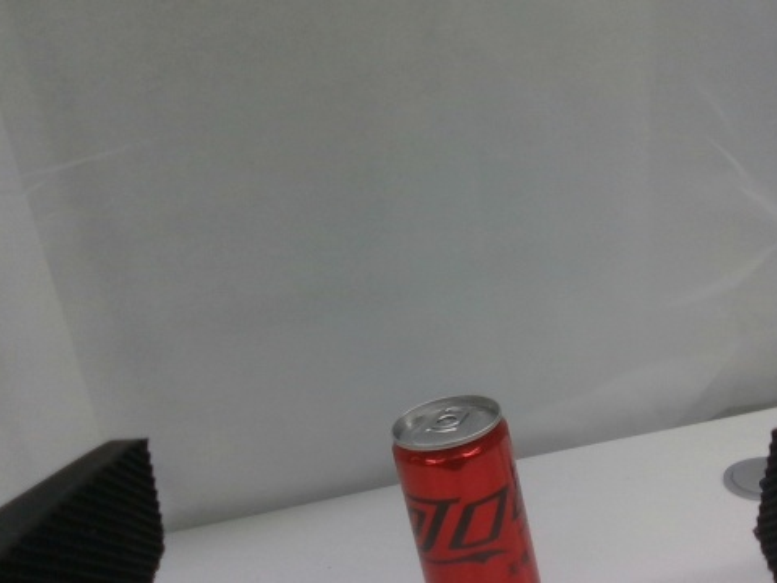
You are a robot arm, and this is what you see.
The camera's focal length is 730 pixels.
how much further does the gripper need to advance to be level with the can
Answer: 158 mm from the fingertips.
